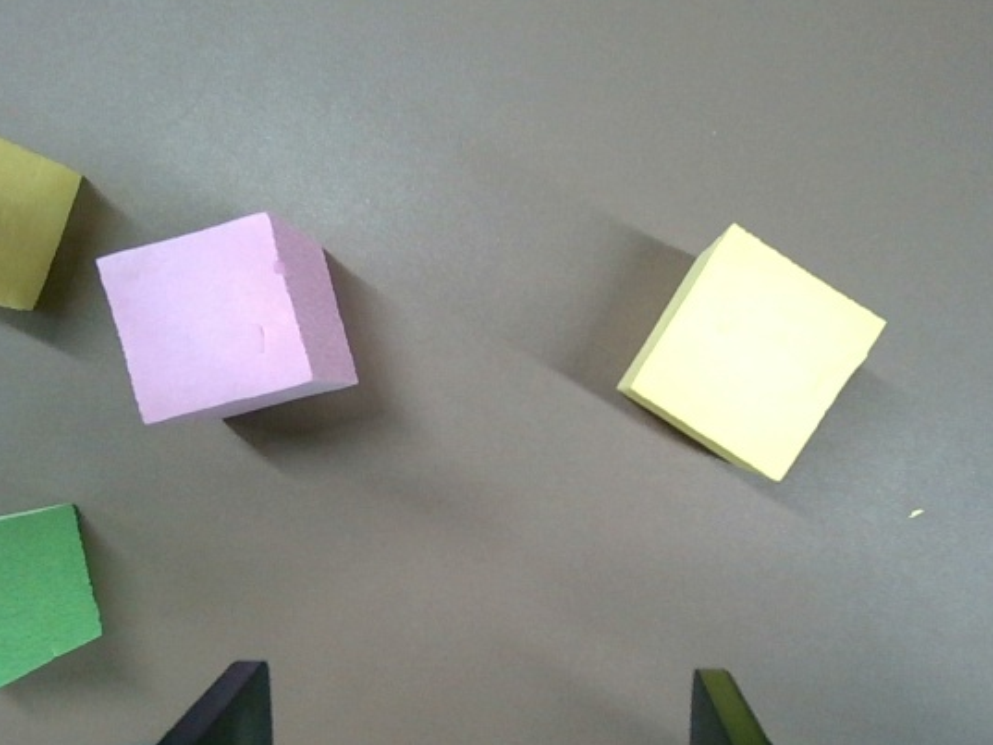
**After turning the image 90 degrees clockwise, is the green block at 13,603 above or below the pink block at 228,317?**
above

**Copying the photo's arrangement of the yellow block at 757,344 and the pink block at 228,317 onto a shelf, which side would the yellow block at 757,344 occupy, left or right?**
right

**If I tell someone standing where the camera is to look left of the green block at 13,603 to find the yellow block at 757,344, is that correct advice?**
no

